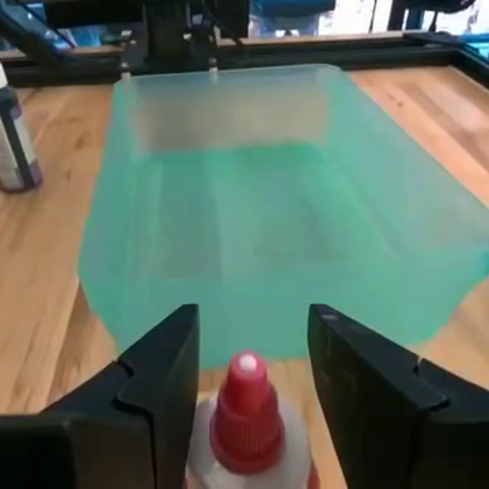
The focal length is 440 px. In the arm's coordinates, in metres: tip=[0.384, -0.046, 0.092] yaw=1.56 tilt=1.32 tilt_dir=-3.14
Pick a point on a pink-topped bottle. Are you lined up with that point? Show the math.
Pink-topped bottle: at (250, 454)
Spot straight below the gripper: below the image
Offset right in the image ≈ -0.004 m
Offset up in the image ≈ -0.034 m (measured parallel to the ground, though from here the point appears above the landing spot)
Image right, in the arm's axes = (cos(yaw), sin(yaw)) = (cos(1.56), sin(1.56)) = (0.011, 1.000)
Image up, in the arm's axes = (-sin(yaw), cos(yaw)) = (-1.000, 0.011)
Move = offset right × image right + offset up × image up = -0.004 × (0.011, 1.000) + (-0.034) × (-1.000, 0.011) = (0.034, -0.004) m
New position = tip + move = (0.384, -0.046) + (0.034, -0.004) = (0.418, -0.050) m
Distance to move = √(0.034² + (-0.004)²) = 0.034 m
Lined up (within 0.02 m)? 0.034 ≥ 0.02, so no
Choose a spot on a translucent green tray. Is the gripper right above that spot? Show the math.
Translucent green tray: at (277, 205)
Spot straight below the gripper: below the image
Offset right in the image ≈ 0.031 m
Offset up in the image ≈ 0.206 m
Image right, in the arm's axes = (cos(yaw), sin(yaw)) = (cos(1.56), sin(1.56)) = (0.011, 1.000)
Image up, in the arm's axes = (-sin(yaw), cos(yaw)) = (-1.000, 0.011)
Move = offset right × image right + offset up × image up = 0.031 × (0.011, 1.000) + 0.206 × (-1.000, 0.011) = (-0.206, 0.033) m
New position = tip + move = (0.384, -0.046) + (-0.206, 0.033) = (0.178, -0.013) m
Distance to move = √((-0.206)² + 0.033²) = 0.209 m
Lined up (within 0.02 m)? 0.209 ≥ 0.02, so no
